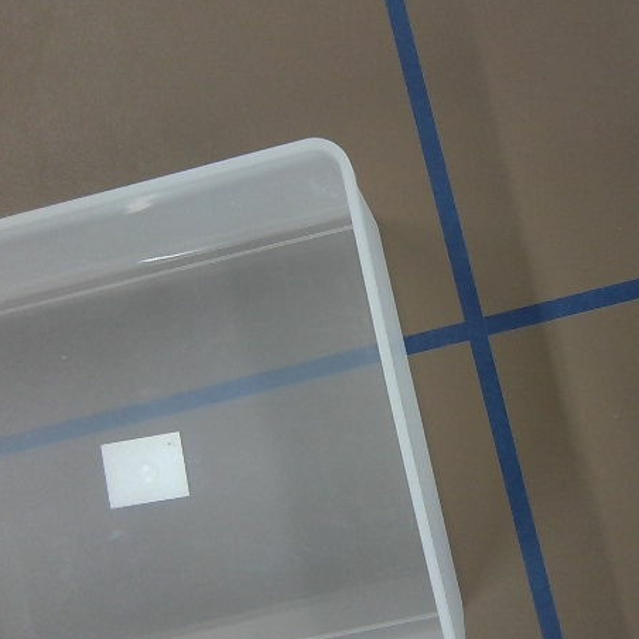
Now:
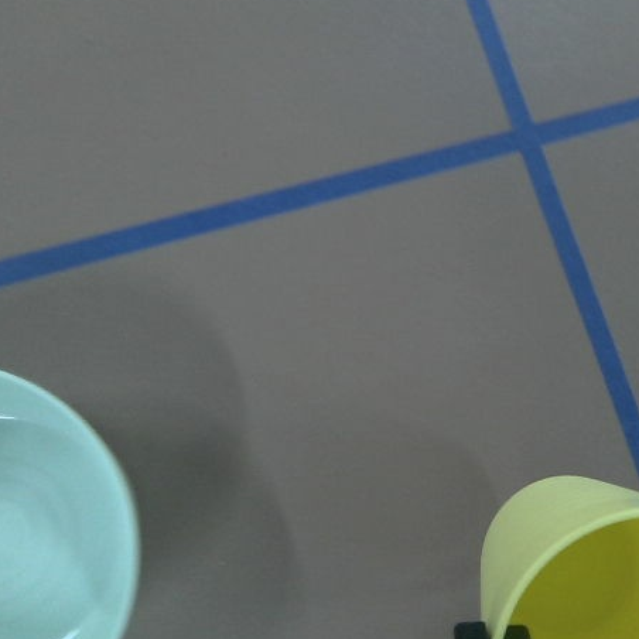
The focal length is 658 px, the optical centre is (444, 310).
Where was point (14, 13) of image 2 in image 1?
out of view
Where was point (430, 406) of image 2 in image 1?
out of view
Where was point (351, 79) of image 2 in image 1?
out of view
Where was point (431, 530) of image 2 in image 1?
out of view
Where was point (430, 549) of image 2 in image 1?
out of view
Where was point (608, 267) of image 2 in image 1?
out of view
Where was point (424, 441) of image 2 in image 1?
out of view
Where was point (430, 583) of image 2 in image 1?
out of view
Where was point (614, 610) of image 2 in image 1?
out of view
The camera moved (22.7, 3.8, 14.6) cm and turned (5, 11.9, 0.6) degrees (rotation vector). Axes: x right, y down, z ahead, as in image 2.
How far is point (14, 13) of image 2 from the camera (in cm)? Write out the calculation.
Same point in image 1: out of view, so can't triangulate
Depth ~ 25.9 cm
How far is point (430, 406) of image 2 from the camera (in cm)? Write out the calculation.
Same point in image 1: out of view, so can't triangulate
Depth ~ 26.2 cm
